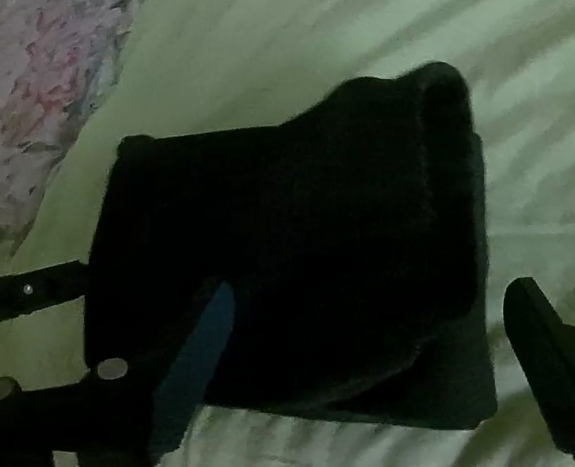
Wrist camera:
Prompt: whats closer to the camera the spot at [31, 129] or the spot at [188, 343]
Response: the spot at [188, 343]

Prompt: the spot at [14, 148] or the spot at [530, 53] nearer to camera
Response: the spot at [530, 53]

Prompt: Distance of the spot at [521, 80] from the lens?
Response: 178 mm

